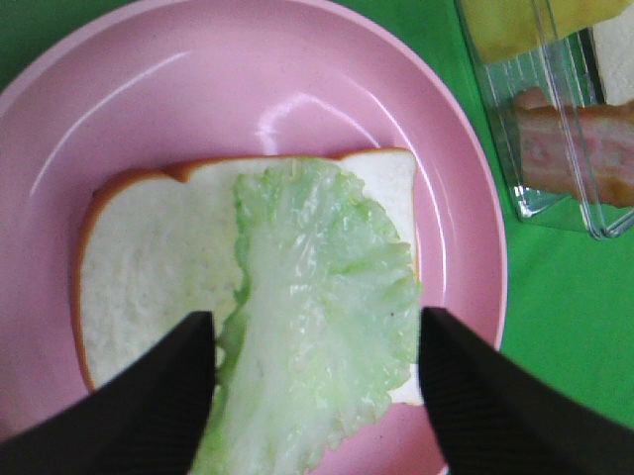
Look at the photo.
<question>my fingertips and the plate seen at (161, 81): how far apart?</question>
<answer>From the end effector fingertips to the plate seen at (161, 81) it is 10.5 cm.</answer>
